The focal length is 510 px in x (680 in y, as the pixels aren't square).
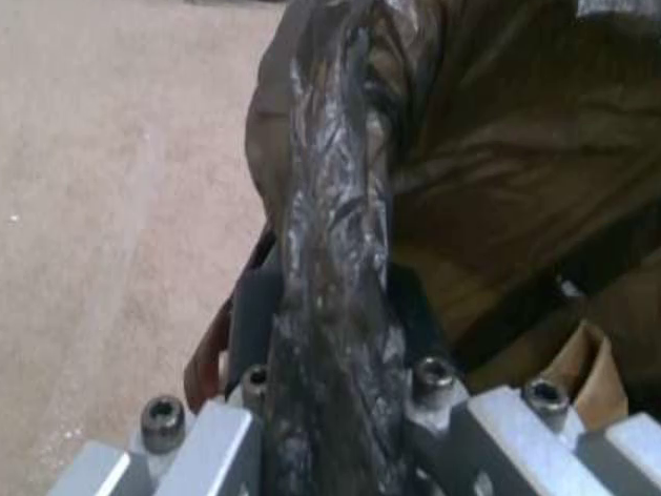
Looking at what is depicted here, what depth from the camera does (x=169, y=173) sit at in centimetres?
79.8

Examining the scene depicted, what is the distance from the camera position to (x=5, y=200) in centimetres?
70.8

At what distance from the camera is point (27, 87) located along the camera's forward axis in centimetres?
88.4

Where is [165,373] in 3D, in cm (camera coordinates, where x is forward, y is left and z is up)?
(58.2, 19.3, -11.0)

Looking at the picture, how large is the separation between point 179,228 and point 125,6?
1.996ft

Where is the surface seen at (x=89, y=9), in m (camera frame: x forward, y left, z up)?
(1.093, 0.540, 0.402)

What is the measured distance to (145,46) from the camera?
102.4cm

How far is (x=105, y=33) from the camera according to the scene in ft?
3.404

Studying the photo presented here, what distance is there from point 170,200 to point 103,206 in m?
0.099

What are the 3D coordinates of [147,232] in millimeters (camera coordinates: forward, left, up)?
(714, 263, 16)

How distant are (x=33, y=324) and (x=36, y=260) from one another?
90mm

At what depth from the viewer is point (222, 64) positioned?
1.026 m

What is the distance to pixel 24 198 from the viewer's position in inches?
28.22

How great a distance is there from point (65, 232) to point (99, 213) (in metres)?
0.053

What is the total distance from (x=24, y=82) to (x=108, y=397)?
1.920 feet

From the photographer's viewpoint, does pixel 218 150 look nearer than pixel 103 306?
No

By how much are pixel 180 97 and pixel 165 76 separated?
0.065 metres

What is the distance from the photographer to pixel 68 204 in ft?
2.378

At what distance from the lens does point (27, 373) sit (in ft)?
1.822

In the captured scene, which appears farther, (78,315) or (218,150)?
(218,150)
